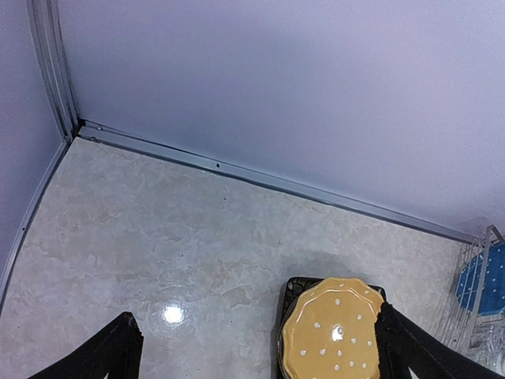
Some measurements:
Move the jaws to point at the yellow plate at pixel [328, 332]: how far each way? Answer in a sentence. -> Move 10.6 cm right and 24.5 cm down to align with the yellow plate.
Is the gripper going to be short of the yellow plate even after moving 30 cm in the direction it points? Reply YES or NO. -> NO
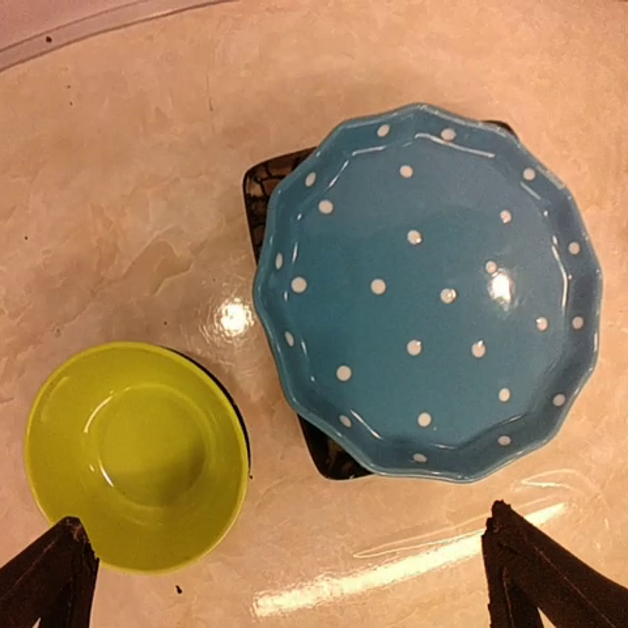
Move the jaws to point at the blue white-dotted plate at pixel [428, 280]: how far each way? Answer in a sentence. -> Move 7.6 cm right and 0.2 cm up to align with the blue white-dotted plate.
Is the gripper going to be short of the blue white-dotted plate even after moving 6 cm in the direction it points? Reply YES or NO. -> YES
